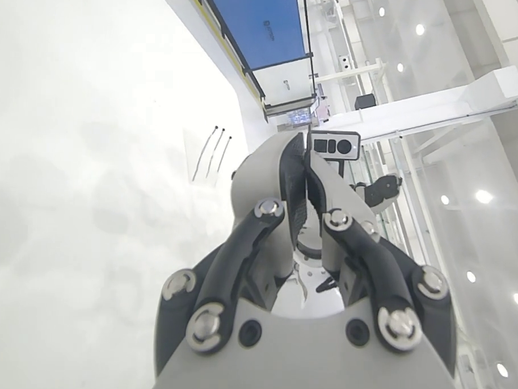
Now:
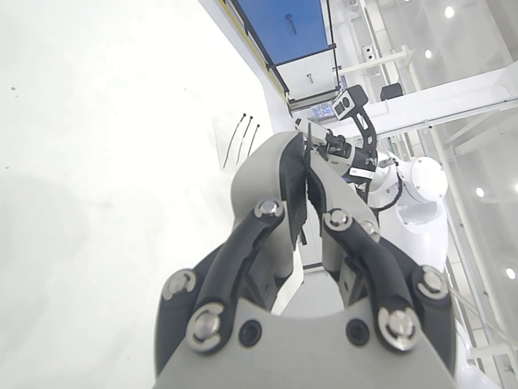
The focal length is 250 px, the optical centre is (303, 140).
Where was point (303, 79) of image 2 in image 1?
[280, 85]
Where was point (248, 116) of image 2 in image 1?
[220, 128]
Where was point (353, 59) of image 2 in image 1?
[329, 68]
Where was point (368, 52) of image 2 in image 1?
[344, 62]
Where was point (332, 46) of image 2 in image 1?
[309, 55]
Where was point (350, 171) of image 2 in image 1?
hidden
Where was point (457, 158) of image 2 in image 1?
[424, 167]
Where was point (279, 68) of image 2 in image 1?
[256, 73]
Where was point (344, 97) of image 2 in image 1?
moved
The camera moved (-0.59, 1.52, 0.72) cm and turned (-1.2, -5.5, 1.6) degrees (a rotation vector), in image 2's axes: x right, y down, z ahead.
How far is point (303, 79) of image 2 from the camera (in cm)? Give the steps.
Match in image 1: (280, 85)
Lens distortion: small
Without the rotation = (280, 85) rotated by (1.2, 5.5, -1.6) degrees = (302, 80)
Disparity in x = 302 - 303 = -1 px, too small to triangulate
Depth by eye ~ 306.7 cm
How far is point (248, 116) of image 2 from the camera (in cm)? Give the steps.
Match in image 1: (220, 128)
Lens distortion: small
Without the rotation = (220, 128) rotated by (1.2, 5.5, -1.6) degrees = (245, 125)
Disparity in y = 125 - 116 = 9 px, too small to triangulate
Depth by eye ~ 54.8 cm
